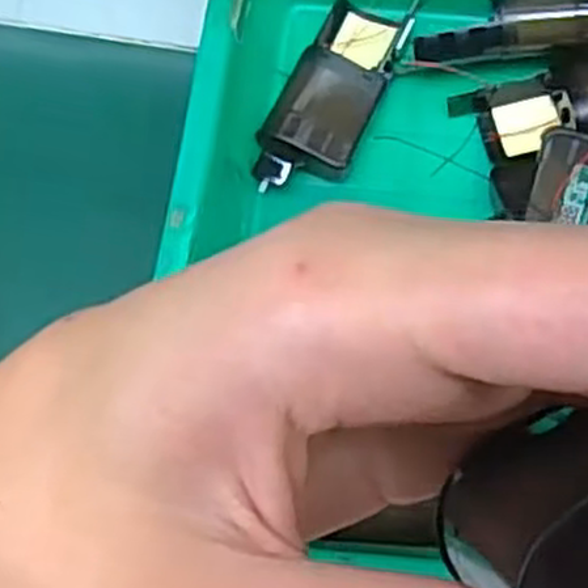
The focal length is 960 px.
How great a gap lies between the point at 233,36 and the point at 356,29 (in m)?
0.067

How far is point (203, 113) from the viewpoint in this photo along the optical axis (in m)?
0.335

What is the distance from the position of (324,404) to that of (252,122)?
274mm

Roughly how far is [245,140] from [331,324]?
26.9 cm

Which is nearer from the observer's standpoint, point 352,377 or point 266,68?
point 352,377

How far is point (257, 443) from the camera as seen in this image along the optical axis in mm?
120

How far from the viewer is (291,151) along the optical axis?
371 millimetres

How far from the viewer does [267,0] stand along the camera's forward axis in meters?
0.378

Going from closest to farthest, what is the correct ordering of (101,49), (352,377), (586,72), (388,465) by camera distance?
1. (352,377)
2. (388,465)
3. (586,72)
4. (101,49)

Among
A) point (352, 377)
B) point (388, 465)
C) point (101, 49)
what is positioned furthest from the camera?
point (101, 49)

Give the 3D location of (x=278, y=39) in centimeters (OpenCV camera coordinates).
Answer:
(-0.6, -10.7, 39.9)

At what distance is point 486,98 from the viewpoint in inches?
14.97

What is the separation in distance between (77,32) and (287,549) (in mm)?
351

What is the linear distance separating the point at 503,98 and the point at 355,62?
2.45 inches

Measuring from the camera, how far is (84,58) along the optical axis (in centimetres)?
42.9

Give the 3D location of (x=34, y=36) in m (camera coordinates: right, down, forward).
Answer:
(-0.114, -0.115, 0.434)

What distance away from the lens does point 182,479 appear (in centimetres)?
12.6

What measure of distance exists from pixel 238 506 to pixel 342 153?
25.6 cm

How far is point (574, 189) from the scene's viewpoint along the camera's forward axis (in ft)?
1.033

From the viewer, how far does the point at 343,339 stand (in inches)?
4.23

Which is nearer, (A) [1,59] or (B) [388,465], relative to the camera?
(B) [388,465]

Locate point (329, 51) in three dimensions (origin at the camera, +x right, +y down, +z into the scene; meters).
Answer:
(0.014, -0.097, 0.377)

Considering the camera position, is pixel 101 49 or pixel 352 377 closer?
pixel 352 377
